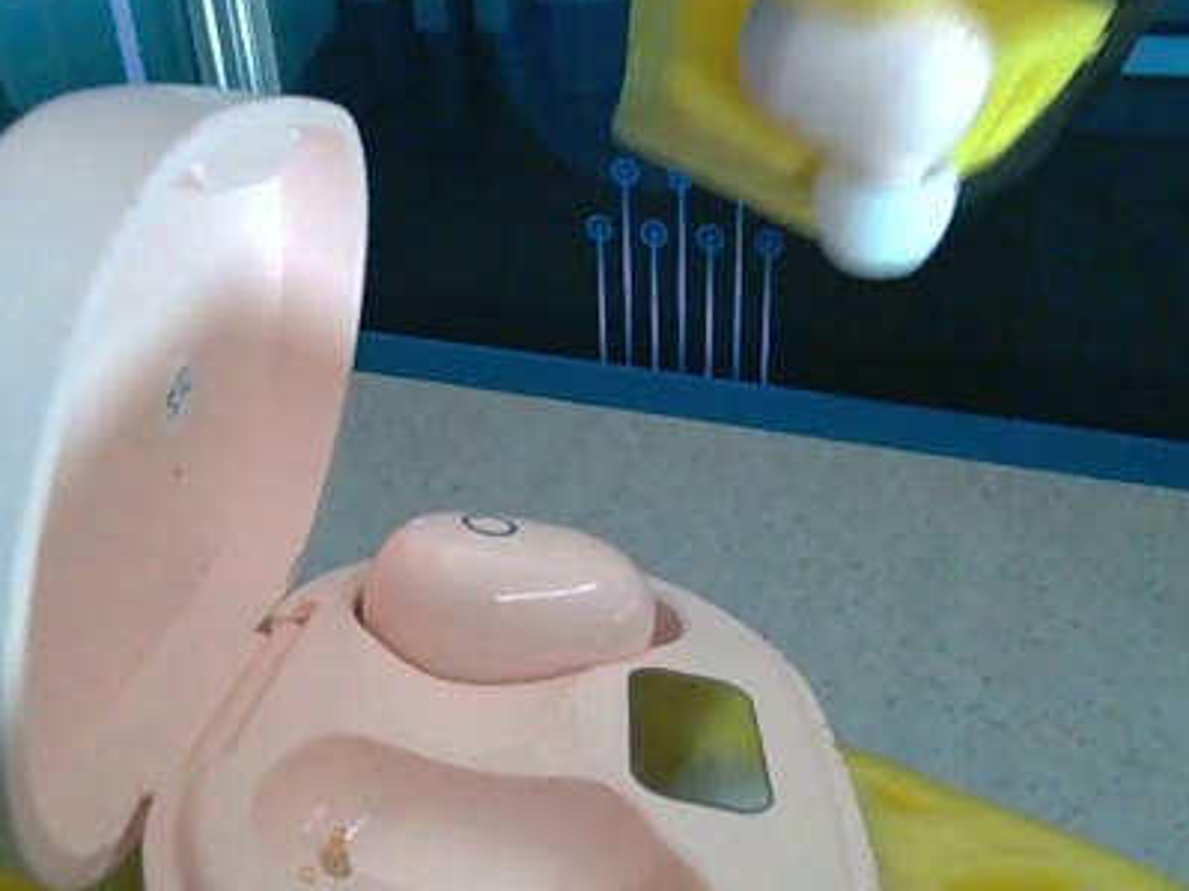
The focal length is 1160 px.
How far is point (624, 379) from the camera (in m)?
0.773
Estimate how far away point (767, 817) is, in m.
0.063
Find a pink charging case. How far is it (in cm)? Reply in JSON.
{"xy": [591, 883], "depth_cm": 5.9}
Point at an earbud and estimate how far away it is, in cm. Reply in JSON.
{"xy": [478, 597], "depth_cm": 7.9}
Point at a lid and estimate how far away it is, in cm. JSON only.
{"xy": [19, 418], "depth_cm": 4.2}
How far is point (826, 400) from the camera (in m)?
0.730
